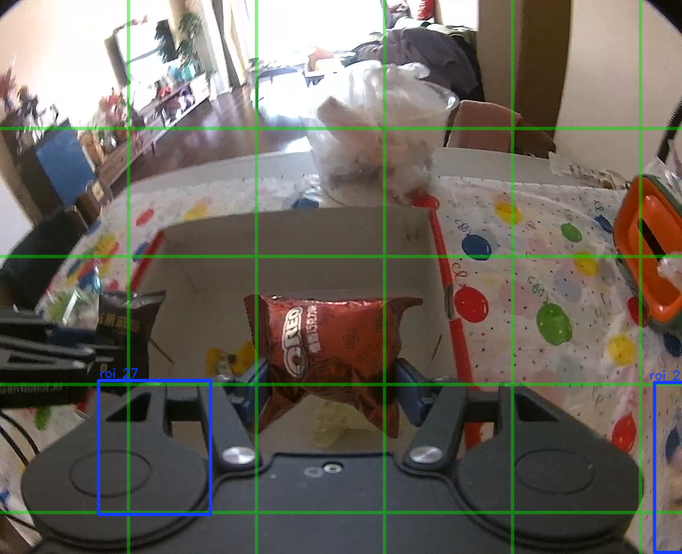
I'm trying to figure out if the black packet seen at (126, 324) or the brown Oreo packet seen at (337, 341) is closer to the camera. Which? the brown Oreo packet
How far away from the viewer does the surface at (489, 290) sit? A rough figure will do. about 328 millimeters
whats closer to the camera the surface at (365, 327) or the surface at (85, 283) the surface at (365, 327)
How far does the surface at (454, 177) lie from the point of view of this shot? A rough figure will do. about 473 millimeters
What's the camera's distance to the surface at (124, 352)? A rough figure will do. about 161 millimeters
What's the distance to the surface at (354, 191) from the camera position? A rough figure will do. about 456 millimeters
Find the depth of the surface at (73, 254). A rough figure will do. about 491 millimeters
